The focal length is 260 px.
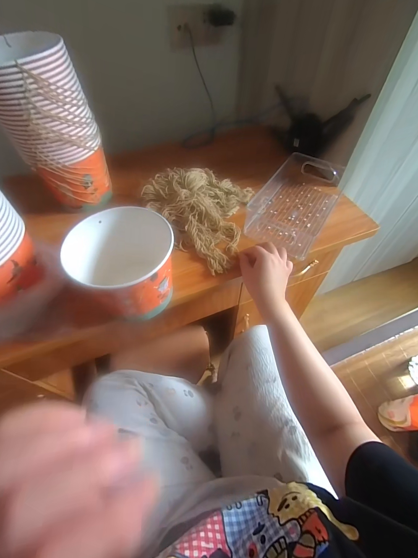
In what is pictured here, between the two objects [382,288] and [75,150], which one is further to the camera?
[382,288]

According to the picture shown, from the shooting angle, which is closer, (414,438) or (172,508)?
(172,508)

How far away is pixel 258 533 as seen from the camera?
0.918 feet

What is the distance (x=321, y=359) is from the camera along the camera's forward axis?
43.3cm

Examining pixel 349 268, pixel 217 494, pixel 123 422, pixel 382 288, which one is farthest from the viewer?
pixel 382 288

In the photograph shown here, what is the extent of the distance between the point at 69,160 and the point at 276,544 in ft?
2.143

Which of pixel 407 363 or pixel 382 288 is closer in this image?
pixel 407 363

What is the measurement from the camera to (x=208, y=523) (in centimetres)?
30.9

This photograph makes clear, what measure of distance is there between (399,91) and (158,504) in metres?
0.908

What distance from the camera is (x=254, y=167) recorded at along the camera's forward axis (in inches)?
29.65

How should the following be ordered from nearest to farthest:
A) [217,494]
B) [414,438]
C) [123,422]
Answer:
[217,494], [123,422], [414,438]

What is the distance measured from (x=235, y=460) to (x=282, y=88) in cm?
91.3

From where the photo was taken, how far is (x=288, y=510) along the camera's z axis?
28.3cm

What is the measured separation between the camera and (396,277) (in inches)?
51.49

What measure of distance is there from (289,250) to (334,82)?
0.388m

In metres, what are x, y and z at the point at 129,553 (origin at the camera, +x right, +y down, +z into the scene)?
(-0.038, 0.131, 0.123)

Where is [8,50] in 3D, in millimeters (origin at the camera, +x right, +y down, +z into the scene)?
(-358, -407, 457)

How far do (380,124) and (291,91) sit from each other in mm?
252

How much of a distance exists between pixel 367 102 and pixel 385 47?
0.275 feet

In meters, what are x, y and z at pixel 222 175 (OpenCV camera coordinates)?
(0.040, -0.303, 0.751)

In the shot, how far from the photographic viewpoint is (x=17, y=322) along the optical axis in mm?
434

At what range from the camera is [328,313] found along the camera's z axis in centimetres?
139.5

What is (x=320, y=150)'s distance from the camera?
2.152ft
